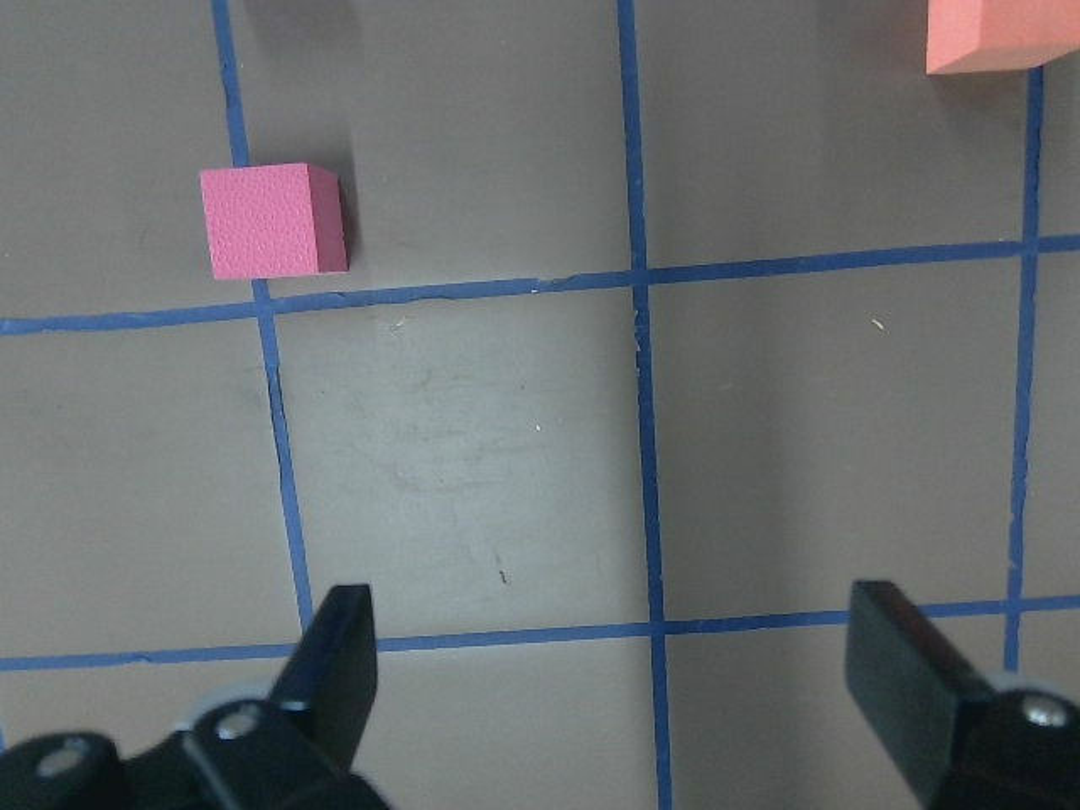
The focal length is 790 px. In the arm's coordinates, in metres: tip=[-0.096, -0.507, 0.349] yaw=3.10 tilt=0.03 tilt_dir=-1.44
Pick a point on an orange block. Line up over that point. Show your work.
Orange block: at (976, 34)
Spot straight below the gripper: (587, 365)
Error right in the picture ≈ 0.206 m
Error up in the picture ≈ 0.179 m
Picture right, in the arm's axes = (cos(yaw), sin(yaw)) = (cos(3.10), sin(3.10)) = (-0.999, 0.042)
Picture up, in the arm's axes = (-sin(yaw), cos(yaw)) = (-0.042, -0.999)
Move = error right × picture right + error up × picture up = 0.206 × (-0.999, 0.042) + 0.179 × (-0.042, -0.999) = (-0.213, -0.170) m
New position = tip + move = (-0.096, -0.507) + (-0.213, -0.170) = (-0.309, -0.677) m
Length of the move = √((-0.213)² + (-0.170)²) = 0.273 m
Lined up before the move (within 0.02 m)? 0.273 ≥ 0.02, so no
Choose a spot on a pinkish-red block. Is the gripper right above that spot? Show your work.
Pinkish-red block: at (272, 215)
Spot straight below the gripper: (587, 365)
Error right in the picture ≈ -0.173 m
Error up in the picture ≈ 0.095 m
Picture right, in the arm's axes = (cos(yaw), sin(yaw)) = (cos(3.10), sin(3.10)) = (-0.999, 0.042)
Picture up, in the arm's axes = (-sin(yaw), cos(yaw)) = (-0.042, -0.999)
Move = error right × picture right + error up × picture up = -0.173 × (-0.999, 0.042) + 0.095 × (-0.042, -0.999) = (0.169, -0.102) m
New position = tip + move = (-0.096, -0.507) + (0.169, -0.102) = (0.073, -0.609) m
Length of the move = √(0.169² + (-0.102)²) = 0.197 m
Lined up (within 0.02 m)? 0.197 ≥ 0.02, so no
